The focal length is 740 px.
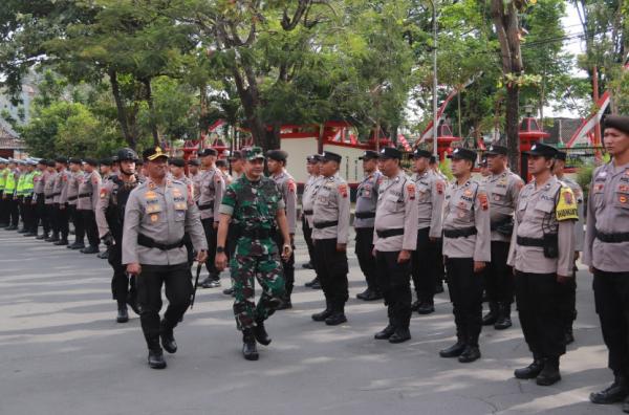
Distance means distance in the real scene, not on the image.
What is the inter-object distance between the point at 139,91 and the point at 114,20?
7.50 m

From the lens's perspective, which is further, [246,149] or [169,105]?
[169,105]

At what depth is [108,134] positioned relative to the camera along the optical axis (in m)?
34.3

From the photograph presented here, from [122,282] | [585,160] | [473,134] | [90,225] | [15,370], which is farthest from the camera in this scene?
[473,134]

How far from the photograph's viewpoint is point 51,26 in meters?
25.5

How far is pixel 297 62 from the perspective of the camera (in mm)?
19516

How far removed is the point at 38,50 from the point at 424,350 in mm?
23001

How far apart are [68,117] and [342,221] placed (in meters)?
34.1

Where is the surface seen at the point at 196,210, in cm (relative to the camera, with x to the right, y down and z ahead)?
(-108, 2, 683)

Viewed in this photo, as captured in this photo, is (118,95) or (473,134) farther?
(473,134)

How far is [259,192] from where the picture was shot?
6.77 meters

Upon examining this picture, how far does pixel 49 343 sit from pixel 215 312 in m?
2.10

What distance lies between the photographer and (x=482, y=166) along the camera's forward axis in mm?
9992

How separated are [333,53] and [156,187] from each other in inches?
595

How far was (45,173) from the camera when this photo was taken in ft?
61.6

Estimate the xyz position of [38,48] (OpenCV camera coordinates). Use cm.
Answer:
(-953, -548, 2561)

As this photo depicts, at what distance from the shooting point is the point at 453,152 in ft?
22.6

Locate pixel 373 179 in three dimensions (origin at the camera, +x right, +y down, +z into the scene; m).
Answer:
(0.76, -0.36, 9.59)

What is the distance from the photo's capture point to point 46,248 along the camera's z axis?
16594 millimetres

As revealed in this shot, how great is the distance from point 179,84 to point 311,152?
28.8ft

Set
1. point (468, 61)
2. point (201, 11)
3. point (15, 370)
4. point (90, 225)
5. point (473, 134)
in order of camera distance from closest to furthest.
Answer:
point (15, 370) < point (90, 225) < point (201, 11) < point (468, 61) < point (473, 134)

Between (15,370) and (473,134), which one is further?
(473,134)

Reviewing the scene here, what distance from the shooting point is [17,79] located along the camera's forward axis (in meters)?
28.5
